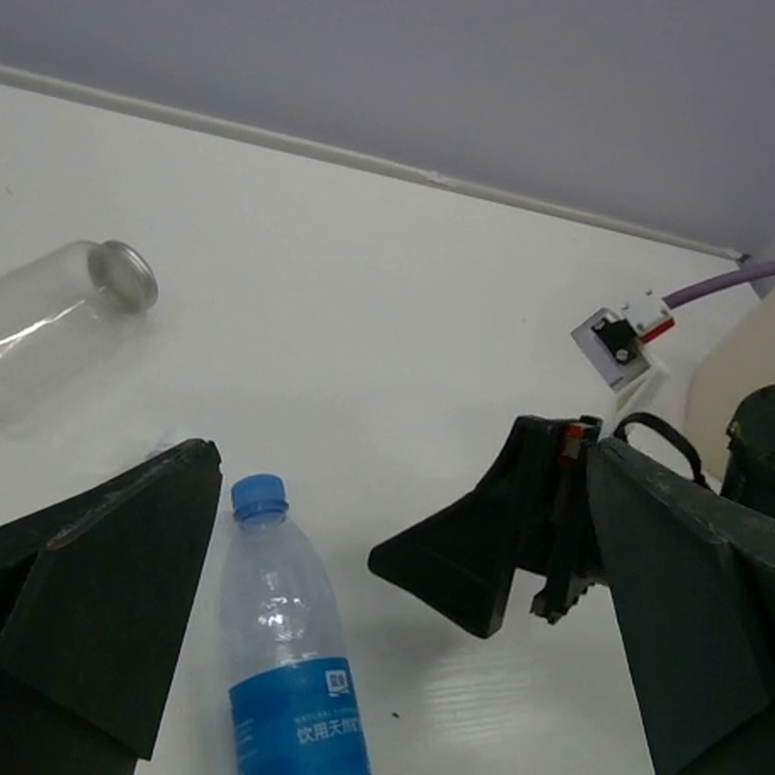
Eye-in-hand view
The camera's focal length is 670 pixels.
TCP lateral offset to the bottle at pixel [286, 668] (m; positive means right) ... -0.07
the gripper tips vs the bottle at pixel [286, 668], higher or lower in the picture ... higher
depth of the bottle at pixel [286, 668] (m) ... 0.33
